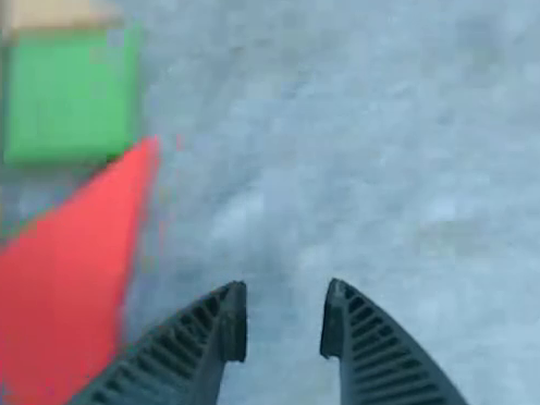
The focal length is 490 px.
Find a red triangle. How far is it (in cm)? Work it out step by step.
Position in the image: (57, 313)
Edge pixels: (39, 217), (120, 323)
Apparent size = sqrt((120 - 39)^2 + (323 - 217)^2) = 133 px
Actual size: about 3.8 cm
Depth = focal length * actual size / apparent size = 490 * 3.8 / 133 = 14.0 cm
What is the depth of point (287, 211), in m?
0.146
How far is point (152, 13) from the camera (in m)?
0.155
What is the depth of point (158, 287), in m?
0.143
